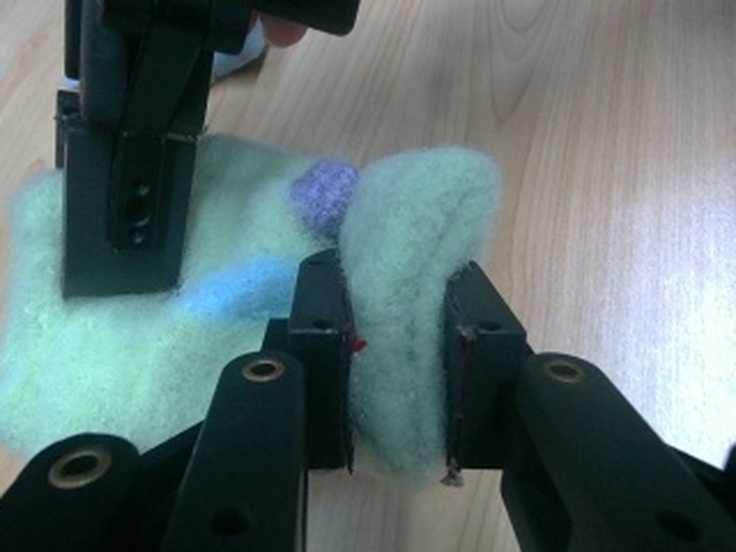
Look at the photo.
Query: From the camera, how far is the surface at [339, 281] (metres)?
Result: Approx. 0.092 metres.
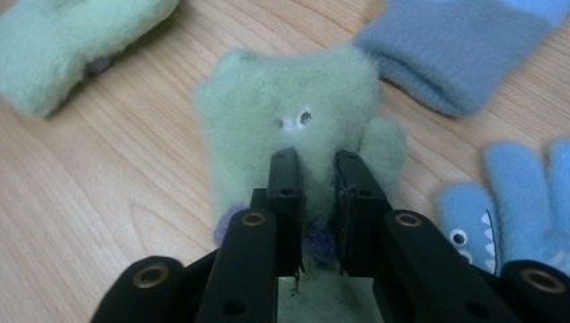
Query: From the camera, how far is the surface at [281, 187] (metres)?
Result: Approx. 0.076 metres.
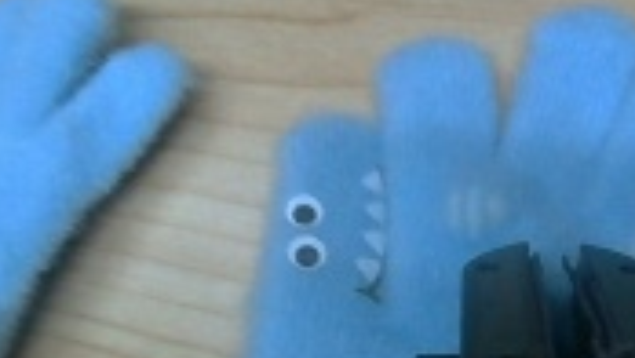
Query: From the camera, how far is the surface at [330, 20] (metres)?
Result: Approx. 0.159 metres.
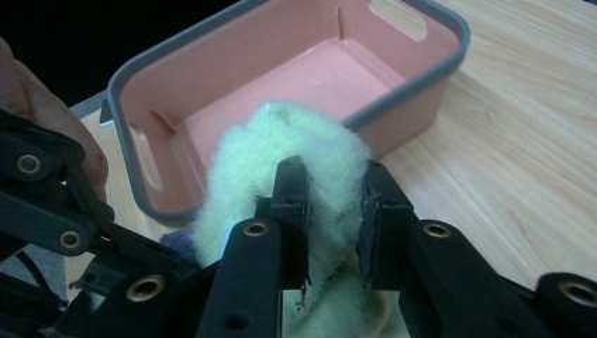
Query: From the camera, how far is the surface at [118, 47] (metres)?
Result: Approx. 1.101 metres.
